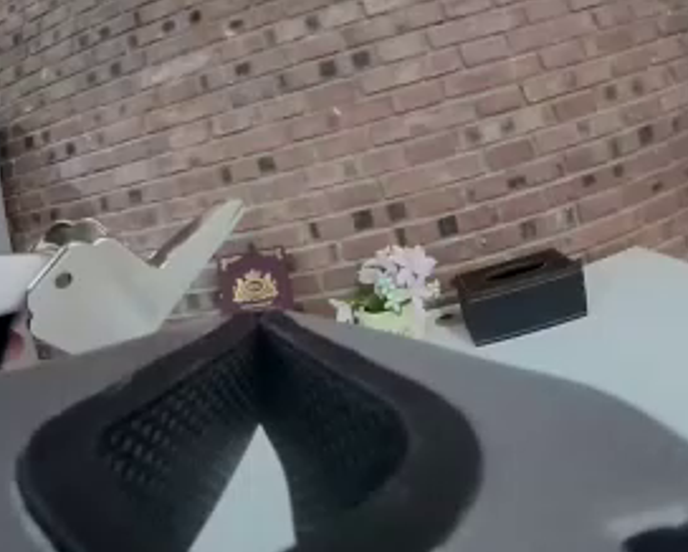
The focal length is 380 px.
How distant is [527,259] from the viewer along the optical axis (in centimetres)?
76.2

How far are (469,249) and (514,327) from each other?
0.244 meters

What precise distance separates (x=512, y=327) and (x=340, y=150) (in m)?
0.489

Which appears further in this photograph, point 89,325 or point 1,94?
point 1,94

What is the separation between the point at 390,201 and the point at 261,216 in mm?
296

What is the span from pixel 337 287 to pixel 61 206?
0.789 meters

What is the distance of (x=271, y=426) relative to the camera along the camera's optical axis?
0.122 m

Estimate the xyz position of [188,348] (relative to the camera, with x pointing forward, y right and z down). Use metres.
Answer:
(0.094, -0.037, 0.019)

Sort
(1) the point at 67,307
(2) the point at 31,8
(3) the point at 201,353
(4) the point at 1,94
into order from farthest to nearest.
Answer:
(4) the point at 1,94 → (2) the point at 31,8 → (1) the point at 67,307 → (3) the point at 201,353

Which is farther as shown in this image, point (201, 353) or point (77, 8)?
point (77, 8)

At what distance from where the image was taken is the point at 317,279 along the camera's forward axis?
2.999ft

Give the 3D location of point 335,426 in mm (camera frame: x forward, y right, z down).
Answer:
(92, -1, 34)

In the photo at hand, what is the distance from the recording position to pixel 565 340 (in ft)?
2.089

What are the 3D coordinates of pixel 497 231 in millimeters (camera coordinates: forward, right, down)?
(869, 342, -84)

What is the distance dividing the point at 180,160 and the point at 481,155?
0.706m

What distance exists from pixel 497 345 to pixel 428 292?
148 millimetres

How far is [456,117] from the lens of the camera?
79.7 centimetres

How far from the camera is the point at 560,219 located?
2.815ft

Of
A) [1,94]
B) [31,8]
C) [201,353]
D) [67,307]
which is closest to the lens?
[201,353]

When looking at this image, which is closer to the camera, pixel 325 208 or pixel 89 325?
pixel 89 325

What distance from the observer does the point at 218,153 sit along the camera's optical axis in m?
0.834

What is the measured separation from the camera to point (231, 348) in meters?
0.099

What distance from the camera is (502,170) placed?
2.721 feet
